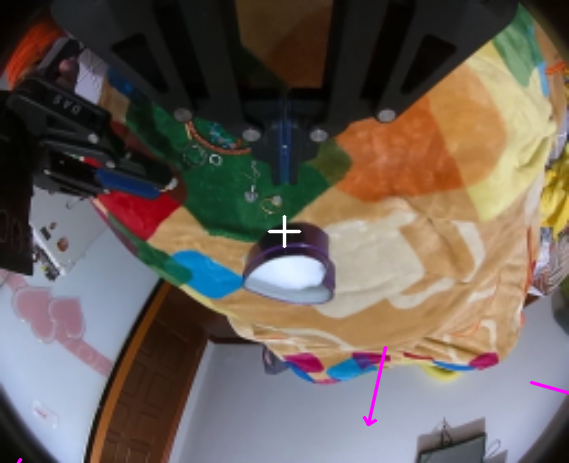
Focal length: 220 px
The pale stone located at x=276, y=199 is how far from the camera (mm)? 182 mm
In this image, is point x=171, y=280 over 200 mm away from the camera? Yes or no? Yes
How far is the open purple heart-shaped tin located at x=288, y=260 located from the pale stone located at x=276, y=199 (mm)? 56 mm
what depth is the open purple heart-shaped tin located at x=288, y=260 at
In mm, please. 198 mm
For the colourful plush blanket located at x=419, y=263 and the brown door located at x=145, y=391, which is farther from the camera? The brown door
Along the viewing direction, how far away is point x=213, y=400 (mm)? 1437 mm
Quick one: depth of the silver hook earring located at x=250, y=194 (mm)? 178 mm
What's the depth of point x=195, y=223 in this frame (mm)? 209 mm
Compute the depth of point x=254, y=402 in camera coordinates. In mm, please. 1289 mm
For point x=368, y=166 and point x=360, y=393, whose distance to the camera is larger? Point x=360, y=393
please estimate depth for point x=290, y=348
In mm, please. 599 mm
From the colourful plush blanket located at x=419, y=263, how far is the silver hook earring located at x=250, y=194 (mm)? 188 mm
